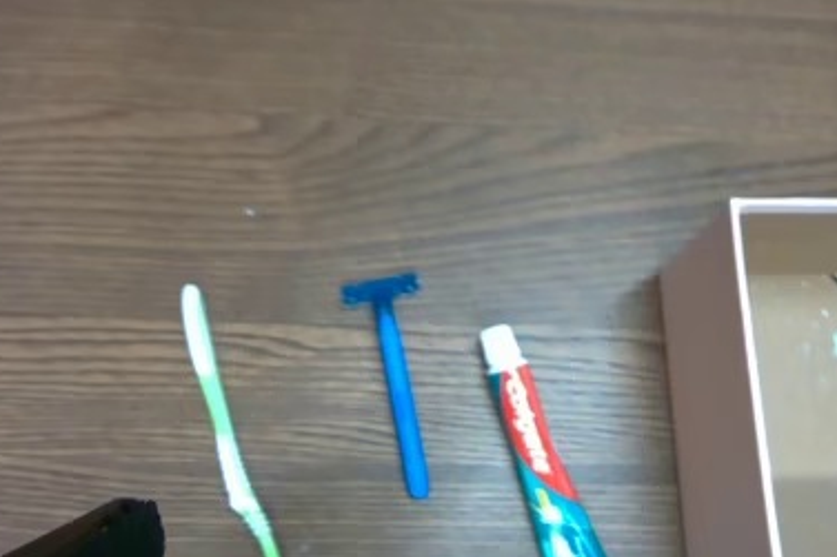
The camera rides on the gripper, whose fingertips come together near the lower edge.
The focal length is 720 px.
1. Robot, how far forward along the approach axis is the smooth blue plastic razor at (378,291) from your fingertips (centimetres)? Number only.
27
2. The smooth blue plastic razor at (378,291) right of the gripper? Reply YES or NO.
NO
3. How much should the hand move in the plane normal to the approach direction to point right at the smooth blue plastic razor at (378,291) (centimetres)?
6 left, 10 down
